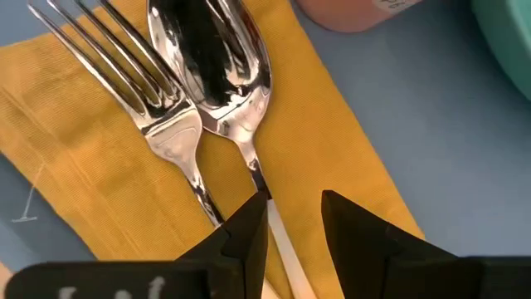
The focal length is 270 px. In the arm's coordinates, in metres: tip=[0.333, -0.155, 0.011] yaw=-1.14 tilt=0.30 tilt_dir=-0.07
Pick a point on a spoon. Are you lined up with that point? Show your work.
Spoon: at (207, 41)
Spot straight below the gripper: (284, 191)
Gap right in the picture ~ -0.033 m
Gap up in the picture ~ 0.062 m
Picture right, in the arm's axes = (cos(yaw), sin(yaw)) = (cos(-1.14), sin(-1.14)) = (0.418, -0.909)
Picture up, in the arm's axes = (-sin(yaw), cos(yaw)) = (0.909, 0.418)
Move = gap right * picture right + gap up * picture up = -0.033 * (0.418, -0.909) + 0.062 * (0.909, 0.418) = (0.043, 0.056) m
Goal = tip + move = (0.333, -0.155) + (0.043, 0.056) = (0.376, -0.099) m
Distance to move = sqrt(0.043**2 + 0.056**2) = 0.071 m
Lined up (within 0.02 m)? 0.071 >= 0.02, so no
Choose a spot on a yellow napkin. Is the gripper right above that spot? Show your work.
Yellow napkin: at (117, 191)
Spot straight below the gripper: (284, 191)
Gap right in the picture ~ -0.073 m
Gap up in the picture ~ 0.002 m
Picture right, in the arm's axes = (cos(yaw), sin(yaw)) = (cos(-1.14), sin(-1.14)) = (0.418, -0.909)
Picture up, in the arm's axes = (-sin(yaw), cos(yaw)) = (0.909, 0.418)
Move = gap right * picture right + gap up * picture up = -0.073 * (0.418, -0.909) + 0.002 * (0.909, 0.418) = (-0.029, 0.067) m
Goal = tip + move = (0.333, -0.155) + (-0.029, 0.067) = (0.304, -0.088) m
Distance to move = sqrt((-0.029)**2 + 0.067**2) = 0.073 m
Lined up (within 0.02 m)? 0.073 >= 0.02, so no
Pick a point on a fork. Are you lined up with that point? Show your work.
Fork: at (163, 113)
Spot straight below the gripper: (284, 191)
Gap right in the picture ~ -0.052 m
Gap up in the picture ~ 0.035 m
Picture right, in the arm's axes = (cos(yaw), sin(yaw)) = (cos(-1.14), sin(-1.14)) = (0.418, -0.909)
Picture up, in the arm's axes = (-sin(yaw), cos(yaw)) = (0.909, 0.418)
Move = gap right * picture right + gap up * picture up = -0.052 * (0.418, -0.909) + 0.035 * (0.909, 0.418) = (0.010, 0.062) m
Goal = tip + move = (0.333, -0.155) + (0.010, 0.062) = (0.343, -0.093) m
Distance to move = sqrt(0.010**2 + 0.062**2) = 0.063 m
Lined up (within 0.02 m)? 0.063 >= 0.02, so no
